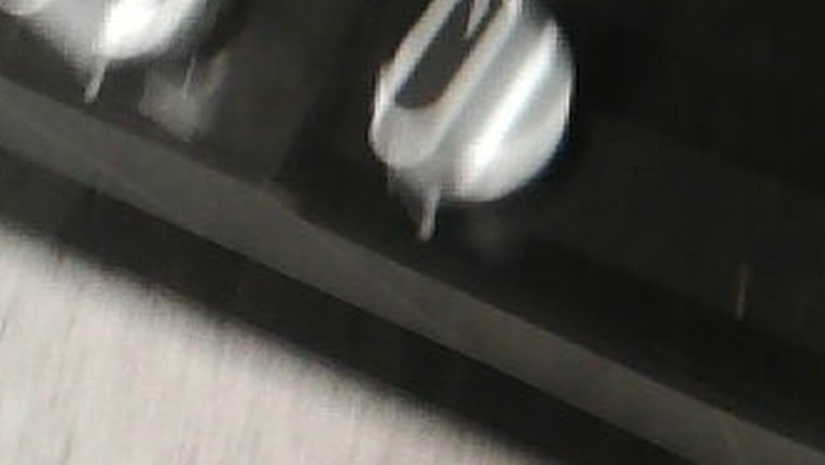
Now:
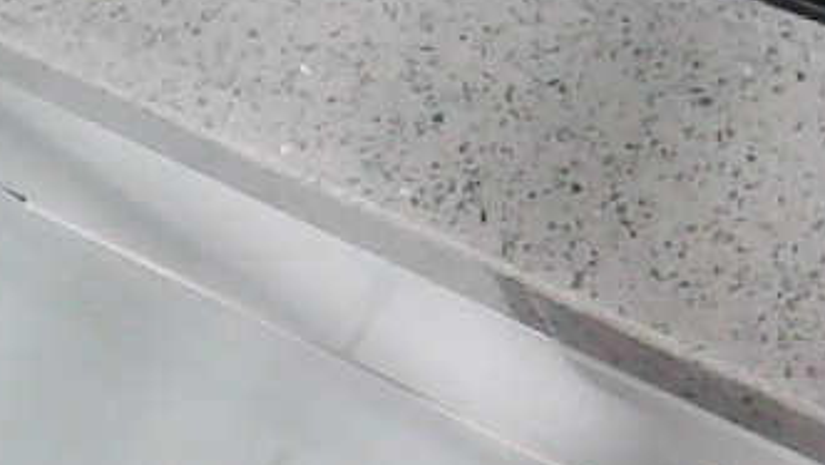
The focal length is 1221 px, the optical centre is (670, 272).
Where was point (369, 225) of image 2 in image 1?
out of view
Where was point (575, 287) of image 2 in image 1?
out of view
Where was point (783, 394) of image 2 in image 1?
out of view
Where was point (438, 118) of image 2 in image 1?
out of view
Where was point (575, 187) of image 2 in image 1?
out of view
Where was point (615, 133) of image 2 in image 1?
out of view
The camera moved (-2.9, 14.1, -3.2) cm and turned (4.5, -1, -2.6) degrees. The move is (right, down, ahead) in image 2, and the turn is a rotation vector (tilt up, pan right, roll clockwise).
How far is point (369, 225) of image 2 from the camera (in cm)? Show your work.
In image 1: out of view, so can't triangulate
Estimated depth ≈ 28.8 cm
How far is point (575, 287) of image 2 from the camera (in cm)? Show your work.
In image 1: out of view, so can't triangulate
Estimated depth ≈ 26.6 cm
